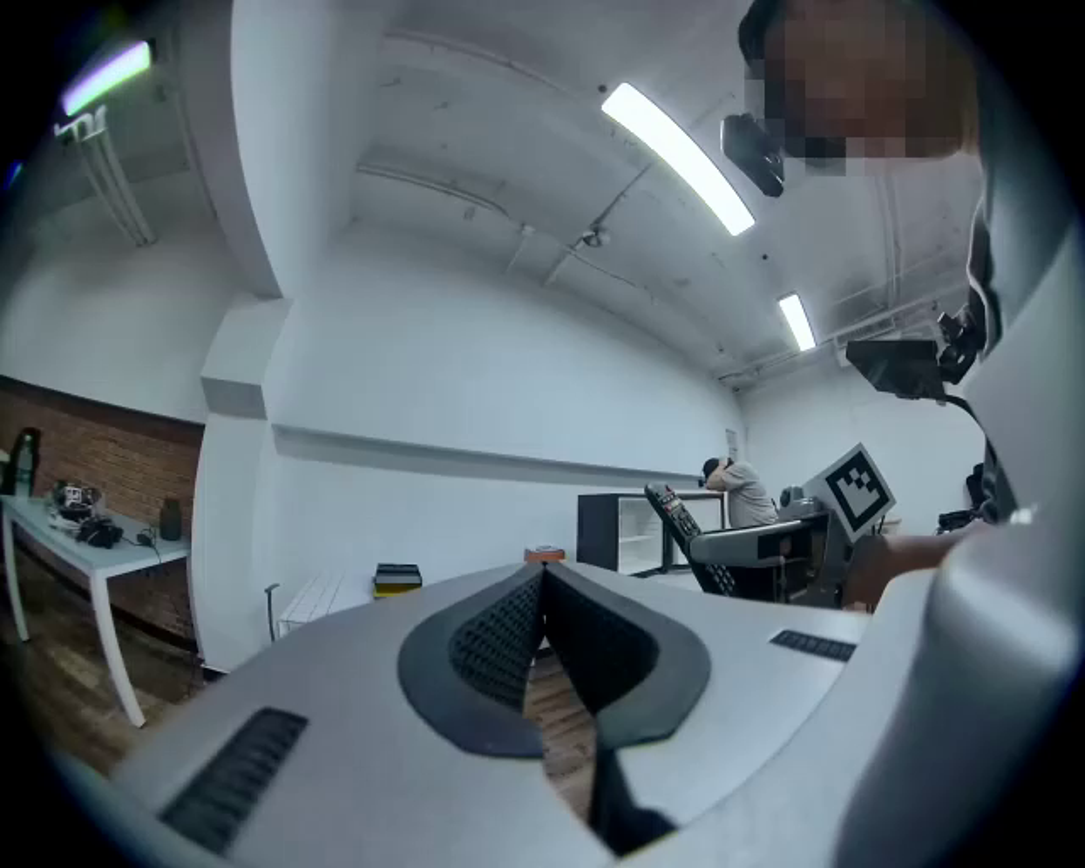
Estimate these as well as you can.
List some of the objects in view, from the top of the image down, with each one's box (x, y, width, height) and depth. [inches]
1. black cabinet: [576, 490, 148, 86], 52.0 in
2. orange object: [524, 546, 42, 17], 63.3 in

